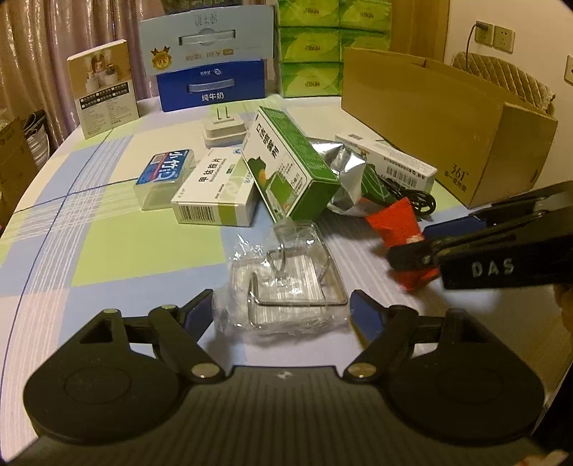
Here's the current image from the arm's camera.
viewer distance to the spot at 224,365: 14.1 centimetres
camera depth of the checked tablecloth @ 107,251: 20.8 centimetres
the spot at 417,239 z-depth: 17.3 centimetres
